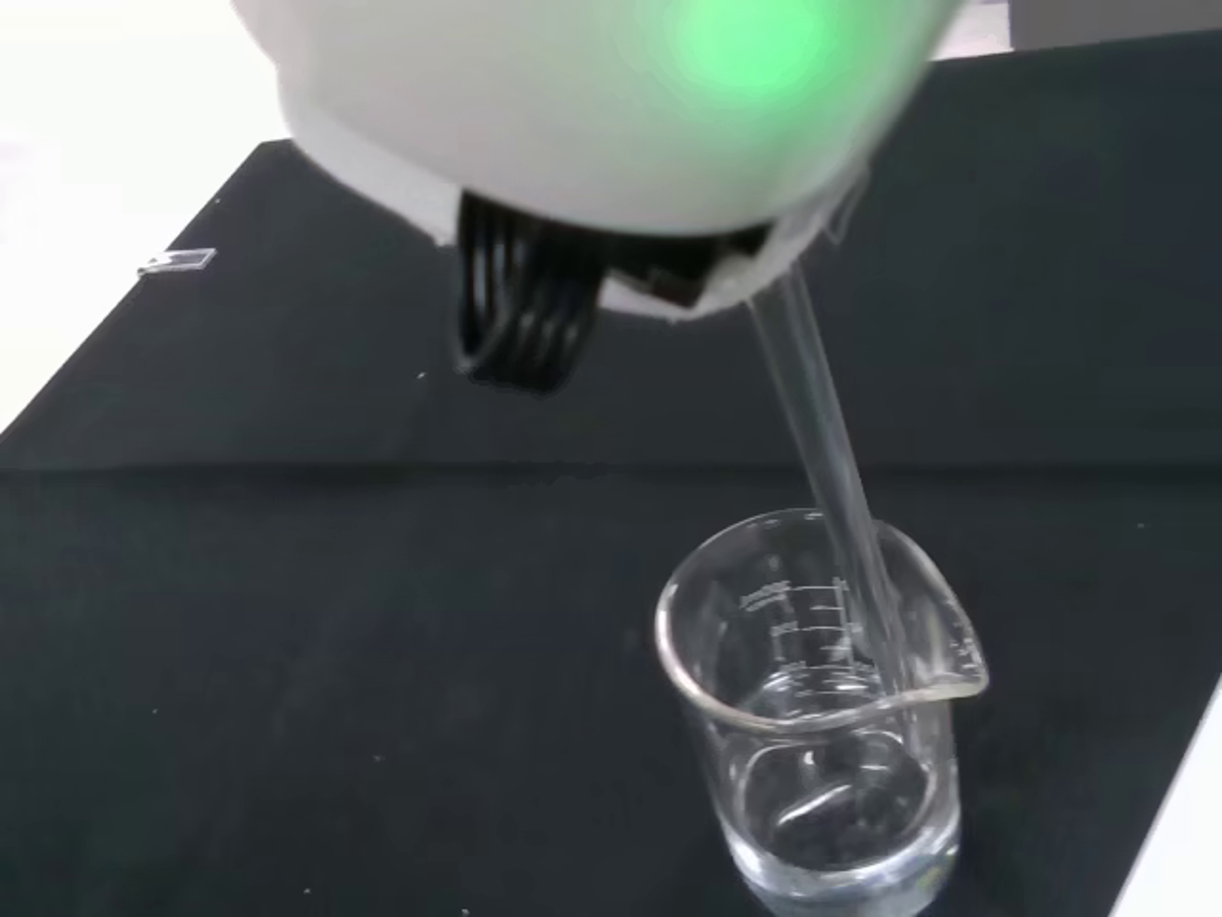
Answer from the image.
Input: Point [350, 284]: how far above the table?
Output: roughly 0.0 cm
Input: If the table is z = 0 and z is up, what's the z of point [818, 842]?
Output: roughly 3.2 cm
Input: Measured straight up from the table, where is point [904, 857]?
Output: roughly 2.2 cm
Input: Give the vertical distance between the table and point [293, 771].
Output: roughly 0.0 cm
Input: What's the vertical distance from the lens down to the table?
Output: roughly 30.9 cm
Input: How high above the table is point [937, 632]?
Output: roughly 8.5 cm
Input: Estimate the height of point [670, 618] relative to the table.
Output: roughly 9.4 cm
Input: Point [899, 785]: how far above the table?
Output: roughly 4.5 cm
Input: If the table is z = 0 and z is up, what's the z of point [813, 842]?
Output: roughly 3.2 cm
